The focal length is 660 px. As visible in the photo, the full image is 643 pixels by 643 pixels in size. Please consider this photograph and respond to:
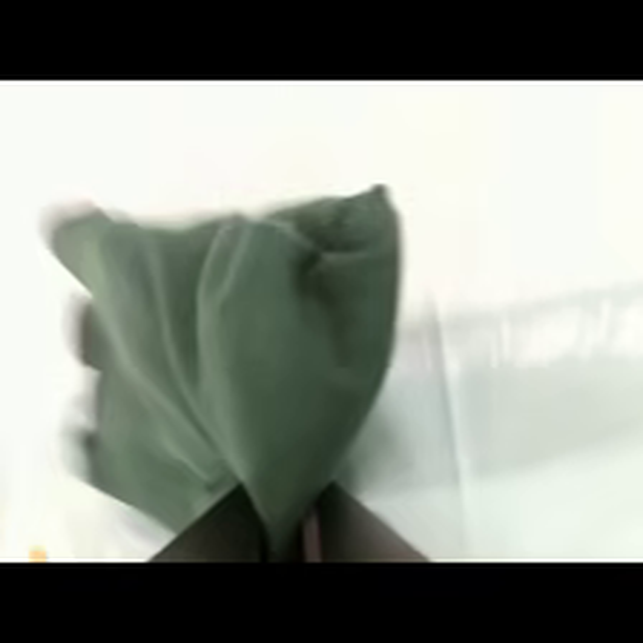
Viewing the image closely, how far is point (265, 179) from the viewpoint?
1.092 feet

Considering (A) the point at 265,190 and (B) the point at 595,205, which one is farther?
(A) the point at 265,190

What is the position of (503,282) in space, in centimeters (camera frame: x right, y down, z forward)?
(8.7, -2.9, 25.6)

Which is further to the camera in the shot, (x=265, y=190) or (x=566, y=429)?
(x=265, y=190)

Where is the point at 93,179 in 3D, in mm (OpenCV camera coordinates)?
(-124, -119, 439)

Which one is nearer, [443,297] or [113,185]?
[443,297]

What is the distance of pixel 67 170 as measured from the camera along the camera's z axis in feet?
1.51

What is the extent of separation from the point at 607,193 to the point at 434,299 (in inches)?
3.06

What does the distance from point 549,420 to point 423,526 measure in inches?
3.14

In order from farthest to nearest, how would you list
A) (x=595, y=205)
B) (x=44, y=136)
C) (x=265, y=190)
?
(x=44, y=136), (x=265, y=190), (x=595, y=205)

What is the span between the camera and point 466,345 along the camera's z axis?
0.27m

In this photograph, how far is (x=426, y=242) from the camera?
0.28 m

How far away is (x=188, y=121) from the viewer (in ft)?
1.20

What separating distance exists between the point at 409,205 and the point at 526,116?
58mm

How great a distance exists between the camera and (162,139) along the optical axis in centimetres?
38.4

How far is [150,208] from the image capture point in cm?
40.3

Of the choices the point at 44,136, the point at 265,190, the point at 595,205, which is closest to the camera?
the point at 595,205

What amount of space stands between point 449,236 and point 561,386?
0.07 meters

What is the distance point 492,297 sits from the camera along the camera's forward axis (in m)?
0.26

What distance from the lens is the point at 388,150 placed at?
280mm

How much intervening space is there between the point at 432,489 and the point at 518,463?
4.3 cm

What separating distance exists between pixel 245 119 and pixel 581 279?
0.18 m

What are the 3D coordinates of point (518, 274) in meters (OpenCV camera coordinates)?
(0.091, -0.032, 0.251)
